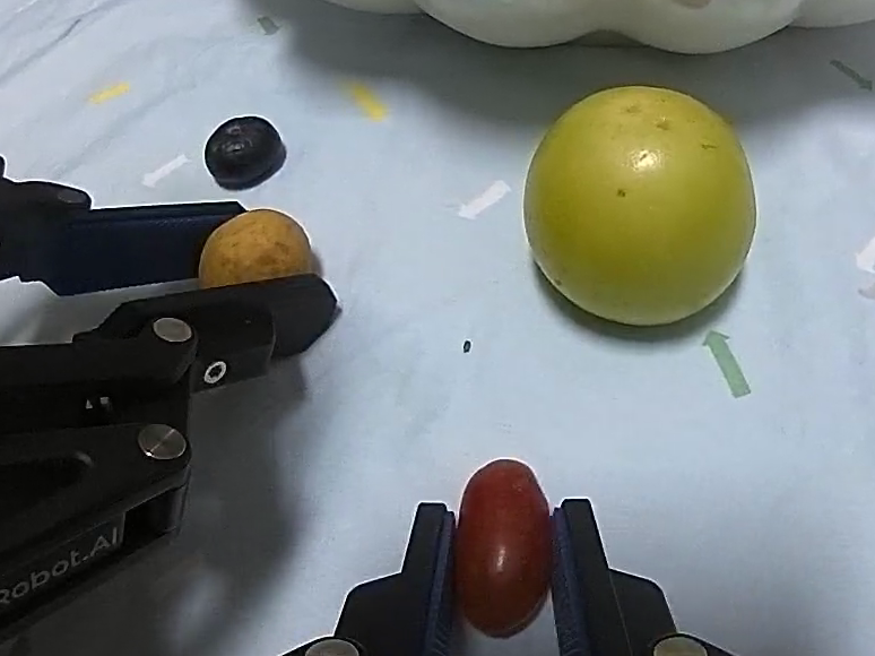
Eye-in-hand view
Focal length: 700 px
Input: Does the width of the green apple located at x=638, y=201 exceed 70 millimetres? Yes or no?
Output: no
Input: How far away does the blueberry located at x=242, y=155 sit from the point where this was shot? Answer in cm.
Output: approx. 17.4 centimetres
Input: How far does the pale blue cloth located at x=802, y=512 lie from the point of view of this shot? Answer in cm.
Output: approx. 12.4 centimetres
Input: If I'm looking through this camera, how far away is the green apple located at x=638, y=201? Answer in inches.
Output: approx. 4.7 inches
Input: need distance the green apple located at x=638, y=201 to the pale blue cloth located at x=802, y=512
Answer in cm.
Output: approx. 6.7 centimetres
